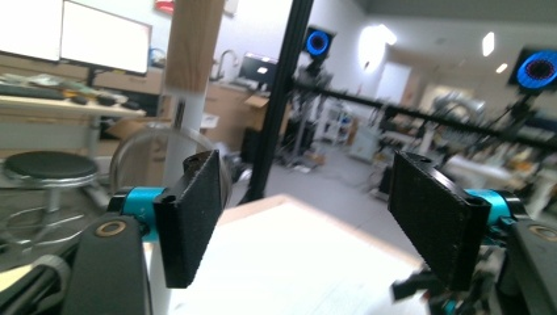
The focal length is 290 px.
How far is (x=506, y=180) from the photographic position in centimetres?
267.5

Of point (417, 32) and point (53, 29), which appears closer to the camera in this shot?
point (53, 29)

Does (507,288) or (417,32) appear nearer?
(507,288)

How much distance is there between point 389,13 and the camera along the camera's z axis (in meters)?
5.20

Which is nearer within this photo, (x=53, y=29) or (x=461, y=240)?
(x=461, y=240)

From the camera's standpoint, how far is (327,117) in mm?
5480

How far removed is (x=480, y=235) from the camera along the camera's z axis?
2.71 inches

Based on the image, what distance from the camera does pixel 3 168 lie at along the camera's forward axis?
102.8 cm

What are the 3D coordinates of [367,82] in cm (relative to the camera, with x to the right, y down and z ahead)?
(167.5, -143.0, 539.4)

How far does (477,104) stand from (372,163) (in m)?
2.57

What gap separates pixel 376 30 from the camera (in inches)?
207.55

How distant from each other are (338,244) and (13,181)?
116.2cm

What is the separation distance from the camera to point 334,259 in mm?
608

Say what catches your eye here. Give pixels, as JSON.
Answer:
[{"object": "wooden handle", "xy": [193, 45]}]

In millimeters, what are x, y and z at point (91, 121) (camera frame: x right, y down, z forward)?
(-1145, -220, 1730)

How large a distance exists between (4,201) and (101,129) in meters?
0.60

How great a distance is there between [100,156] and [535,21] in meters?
6.07

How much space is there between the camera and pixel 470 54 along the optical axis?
475.1 cm
